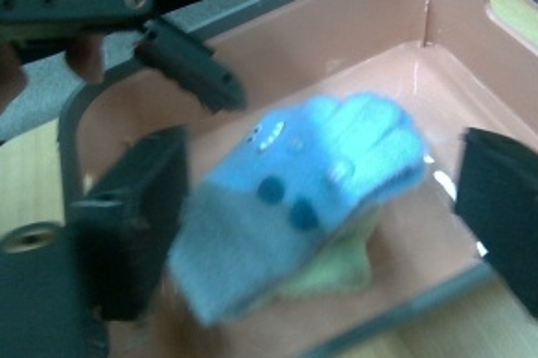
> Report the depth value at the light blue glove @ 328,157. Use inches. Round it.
In this image, the depth of the light blue glove @ 328,157 is roughly 8 in.
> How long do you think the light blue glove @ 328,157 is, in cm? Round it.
At its longest, the light blue glove @ 328,157 measures roughly 13 cm.
